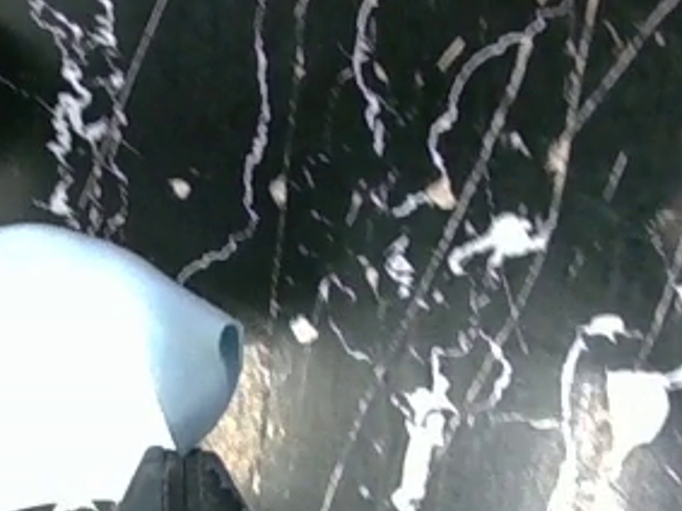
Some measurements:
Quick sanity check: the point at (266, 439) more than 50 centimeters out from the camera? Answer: nope
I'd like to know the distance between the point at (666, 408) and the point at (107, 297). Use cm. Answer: 13.7 centimeters
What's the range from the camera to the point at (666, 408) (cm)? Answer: 22.7 centimeters
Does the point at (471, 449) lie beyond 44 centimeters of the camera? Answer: nope
